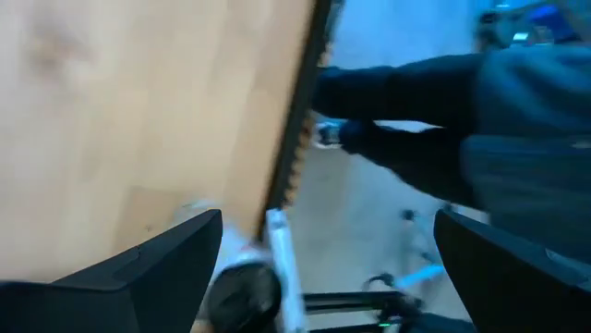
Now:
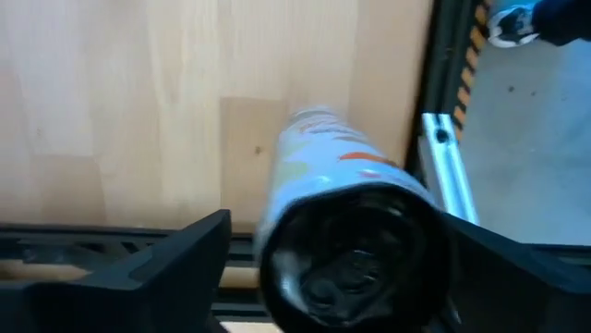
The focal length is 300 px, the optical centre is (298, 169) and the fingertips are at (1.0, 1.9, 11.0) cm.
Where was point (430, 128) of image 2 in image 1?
[272, 220]
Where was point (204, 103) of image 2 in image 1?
[115, 188]
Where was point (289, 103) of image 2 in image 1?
[181, 194]
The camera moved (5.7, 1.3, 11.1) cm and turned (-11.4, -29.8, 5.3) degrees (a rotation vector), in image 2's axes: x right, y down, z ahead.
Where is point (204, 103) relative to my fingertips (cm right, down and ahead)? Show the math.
Same point in image 1: (115, 188)
Lens distortion: small
With the camera's turn undone = (115, 188) rotated by (11.4, 29.8, -5.3) degrees = (289, 136)
Parallax in x = 289 − 204 = 85 px
Pixels from centre = 289 − 298 = -9 px
Depth = (focal length × move right − pixels from centre × move ahead) / parallax = (300 × 5.7 − (-9) × 11.1) / 85 = (1710 − (-99.9)) / 85 = 1809.9 / 85 = 21.3 cm
Right of the camera = (x − centre x) × depth / focal length = (204 − 298) × 21.3 / 300 = -6.7 cm
Down from the camera = (y − centre y) × depth / focal length = (103 − 169) × 21.3 / 300 = -4.7 cm
From the fingertips = (right, down, depth) − fingertips = (-6.7, -4.7, 21.3) − (1.0, 1.9, 11.0) = (-7.7, -6.6, 10.3) cm
Between the fingers? no
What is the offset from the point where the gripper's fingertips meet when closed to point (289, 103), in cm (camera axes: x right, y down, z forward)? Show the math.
Same point in image 1: (181, 194)
Lens distortion: small
With the camera's turn undone = (181, 194) rotated by (11.4, 29.8, -5.3) degrees = (343, 136)
Parallax in x = 343 − 289 = 54 px
Pixels from centre = 343 − 298 = 45 px
Depth = (focal length × move right − pixels from centre × move ahead) / parallax = (300 × 5.7 − 45 × 11.1) / 54 = (1710 − 499.5) / 54 = 1210.5 / 54 = 22.4 cm
Right of the camera = (x − centre x) × depth / focal length = (289 − 298) × 22.4 / 300 = -0.7 cm
Down from the camera = (y − centre y) × depth / focal length = (103 − 169) × 22.4 / 300 = -4.9 cm
From the fingertips = (right, down, depth) − fingertips = (-0.7, -4.9, 22.4) − (1.0, 1.9, 11.0) = (-1.7, -6.8, 11.4) cm
Between the fingers? no
